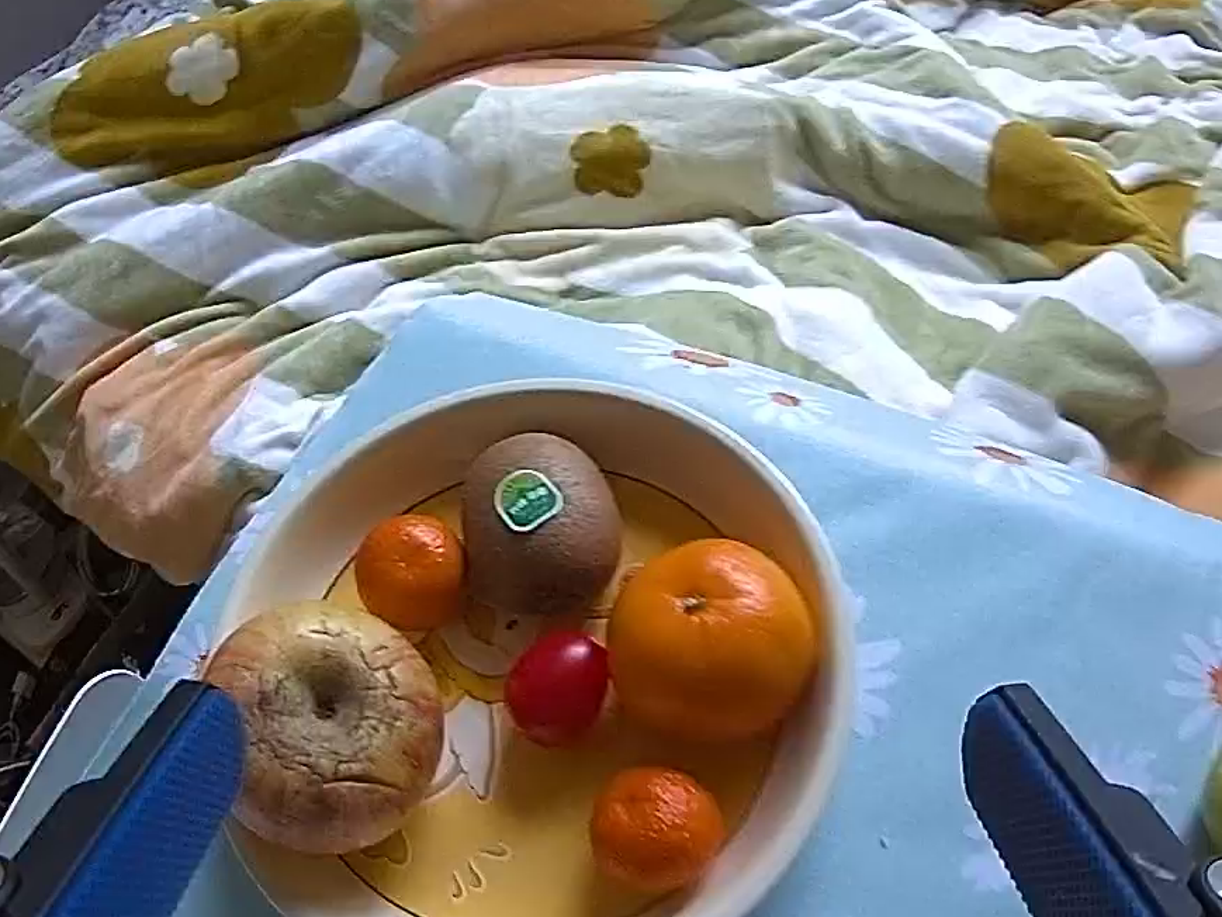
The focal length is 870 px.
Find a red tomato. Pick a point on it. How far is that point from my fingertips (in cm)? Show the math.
Where the fingertips would meet: at (601, 689), depth ≈ 12.9 cm
Red tomato: at (558, 685), depth ≈ 24.0 cm
Ahead = object depth - fingertip depth = 24.0 - 12.9 = 11.1 cm
Right of the fingertips ≈ -1.1 cm
Down from the fingertips ≈ 3.0 cm
Straight-line distance = sqrt(ahead^2 + right^2 + down^2) = sqrt(11.1^2 + (-1.1)^2 + 3.0^2) = 11.6 cm
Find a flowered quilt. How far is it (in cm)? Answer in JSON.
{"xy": [902, 139], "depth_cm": 61.1}
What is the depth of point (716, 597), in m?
0.225
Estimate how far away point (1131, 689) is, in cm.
23.4
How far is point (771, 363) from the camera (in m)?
0.512
